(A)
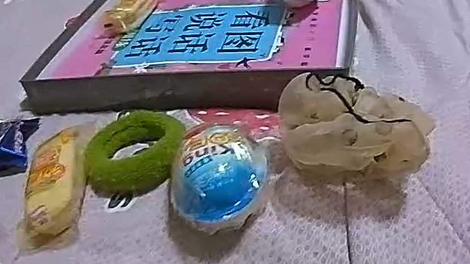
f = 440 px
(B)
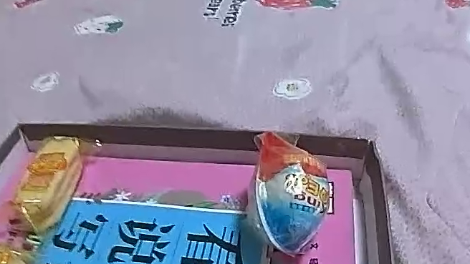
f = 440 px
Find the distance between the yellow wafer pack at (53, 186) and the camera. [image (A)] Roughly 24.7 centimetres.
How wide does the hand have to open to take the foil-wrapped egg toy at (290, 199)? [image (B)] Around 4.7 centimetres, I'd say.
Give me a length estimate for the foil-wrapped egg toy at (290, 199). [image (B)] Somewhere around 6.8 centimetres.
